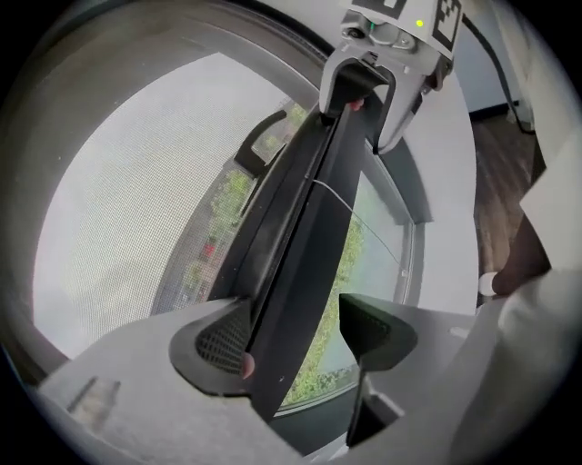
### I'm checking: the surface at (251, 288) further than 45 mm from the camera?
Yes.

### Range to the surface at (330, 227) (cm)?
14.8

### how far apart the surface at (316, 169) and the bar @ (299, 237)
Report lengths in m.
0.080

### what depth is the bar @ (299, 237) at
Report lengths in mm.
129

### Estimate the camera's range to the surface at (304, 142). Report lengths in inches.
5.8

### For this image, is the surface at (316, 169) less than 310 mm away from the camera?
Yes.

